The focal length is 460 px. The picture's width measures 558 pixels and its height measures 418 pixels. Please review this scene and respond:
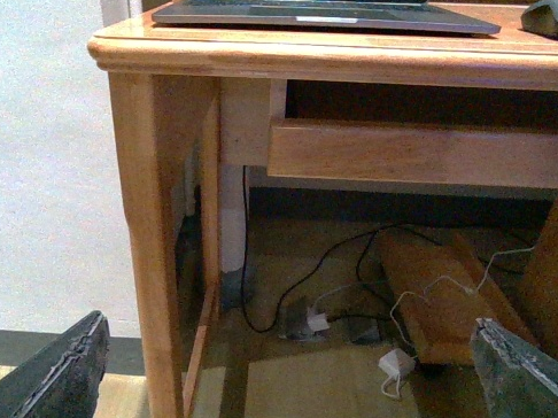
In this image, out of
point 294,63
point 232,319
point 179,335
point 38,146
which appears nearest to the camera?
point 294,63

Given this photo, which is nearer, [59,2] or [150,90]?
[150,90]

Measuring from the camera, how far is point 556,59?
13.97 inches

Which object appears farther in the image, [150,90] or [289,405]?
[289,405]

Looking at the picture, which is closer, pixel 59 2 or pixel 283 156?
pixel 283 156

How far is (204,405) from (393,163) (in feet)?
2.372

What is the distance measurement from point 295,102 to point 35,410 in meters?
0.340

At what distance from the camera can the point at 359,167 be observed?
1.261 ft

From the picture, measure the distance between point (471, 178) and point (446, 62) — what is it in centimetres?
9.9

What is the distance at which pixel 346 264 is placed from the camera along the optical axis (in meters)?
1.361

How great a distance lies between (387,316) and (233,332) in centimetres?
39.6

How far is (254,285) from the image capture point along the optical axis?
1.233 metres

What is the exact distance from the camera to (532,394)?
0.084 meters

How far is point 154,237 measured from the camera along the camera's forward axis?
43.8cm

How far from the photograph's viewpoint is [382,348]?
1.094 m

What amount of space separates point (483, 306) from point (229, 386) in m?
0.632

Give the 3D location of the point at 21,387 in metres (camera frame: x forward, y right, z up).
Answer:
(0.069, -0.041, -0.029)

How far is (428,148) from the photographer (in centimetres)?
37.6

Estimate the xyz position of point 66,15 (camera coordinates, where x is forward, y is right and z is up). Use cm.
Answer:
(60.5, -28.4, 25.8)

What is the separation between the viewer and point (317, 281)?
1280 millimetres

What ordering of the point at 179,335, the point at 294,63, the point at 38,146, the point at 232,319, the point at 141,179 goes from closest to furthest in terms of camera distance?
the point at 294,63 < the point at 141,179 < the point at 179,335 < the point at 38,146 < the point at 232,319

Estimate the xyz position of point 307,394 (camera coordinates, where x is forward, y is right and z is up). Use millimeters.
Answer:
(955, 59, -393)

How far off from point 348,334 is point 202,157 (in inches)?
22.37
